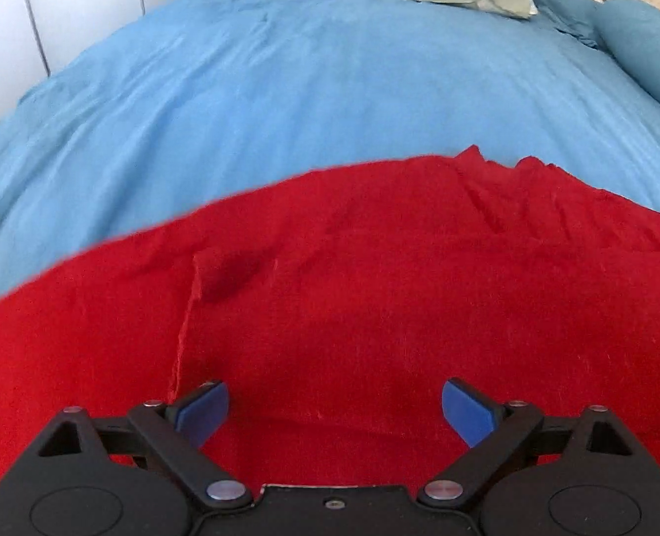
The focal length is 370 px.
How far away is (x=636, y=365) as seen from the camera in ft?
0.50

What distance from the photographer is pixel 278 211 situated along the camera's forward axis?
210 mm

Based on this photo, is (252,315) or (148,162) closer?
(252,315)

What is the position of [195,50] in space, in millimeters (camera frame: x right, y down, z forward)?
(-170, -280, 389)

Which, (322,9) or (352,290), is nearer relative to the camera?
(352,290)

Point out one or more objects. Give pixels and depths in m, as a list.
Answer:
- red garment (389, 303): 0.174 m

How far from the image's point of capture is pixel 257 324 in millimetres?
165

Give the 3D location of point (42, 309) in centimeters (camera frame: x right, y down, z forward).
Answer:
(-16.5, 1.9, 16.3)

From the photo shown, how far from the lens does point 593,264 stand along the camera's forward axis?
195 millimetres

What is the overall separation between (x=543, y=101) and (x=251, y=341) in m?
0.41

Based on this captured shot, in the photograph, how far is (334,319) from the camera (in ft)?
0.55

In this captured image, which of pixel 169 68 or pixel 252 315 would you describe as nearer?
pixel 252 315

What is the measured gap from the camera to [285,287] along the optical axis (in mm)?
177

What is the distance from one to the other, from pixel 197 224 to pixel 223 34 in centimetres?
38.9

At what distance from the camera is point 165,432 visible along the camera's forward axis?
0.253ft

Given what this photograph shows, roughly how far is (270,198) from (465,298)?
0.408 ft

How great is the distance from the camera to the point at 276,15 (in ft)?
1.66

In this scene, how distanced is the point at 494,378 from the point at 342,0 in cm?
75.0
